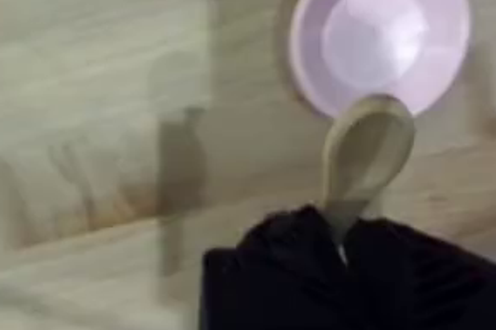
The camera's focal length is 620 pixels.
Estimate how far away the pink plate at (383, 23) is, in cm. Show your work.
Physical span ~ 7.9 cm
Opposite edges: (291, 28), (469, 28)
Span in pixels = 469 - 291 = 178 px
Depth = focal length * physical span / span in pixels = 620 * 7.9 / 178 = 27.5 cm
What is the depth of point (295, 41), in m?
0.270
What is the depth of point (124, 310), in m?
0.311
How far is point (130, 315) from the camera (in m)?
0.311
